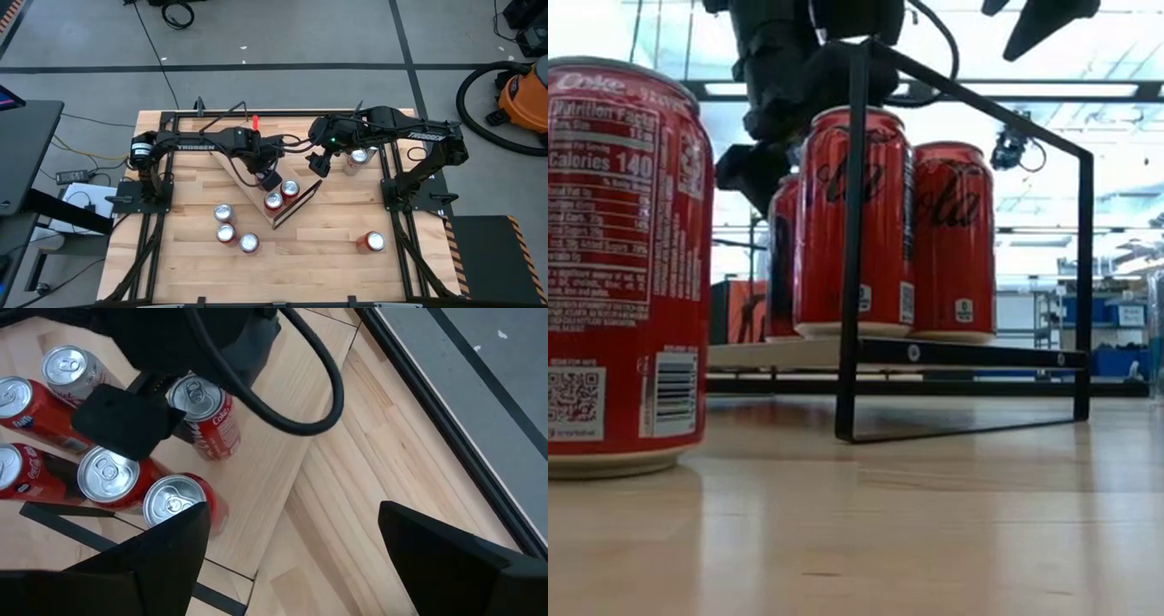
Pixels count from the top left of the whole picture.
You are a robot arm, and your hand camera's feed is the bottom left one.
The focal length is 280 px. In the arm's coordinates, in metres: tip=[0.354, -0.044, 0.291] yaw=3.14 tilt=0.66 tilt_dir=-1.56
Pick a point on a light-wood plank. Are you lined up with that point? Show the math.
Light-wood plank: pixel (278, 457)
Where the gripper would land, going straight down: (282, 539)
Offset right in the picture ≈ -0.006 m
Offset up in the picture ≈ 0.107 m
Picture right, in the arm's axes = (cos(yaw), sin(yaw)) = (cos(3.14), sin(3.14)) = (-1.000, 0.002)
Picture up, in the arm's axes = (-sin(yaw), cos(yaw)) = (-0.002, -1.000)
Move = offset right × picture right + offset up × picture up = -0.006 × (-1.000, 0.002) + 0.107 × (-0.002, -1.000) = (0.006, -0.107) m
New position = tip + move = (0.354, -0.044) + (0.006, -0.107) = (0.360, -0.151) m
Length of the move = √(0.006² + (-0.107)²) = 0.107 m
Lined up (within 0.02 m)? 0.107 ≥ 0.02, so no
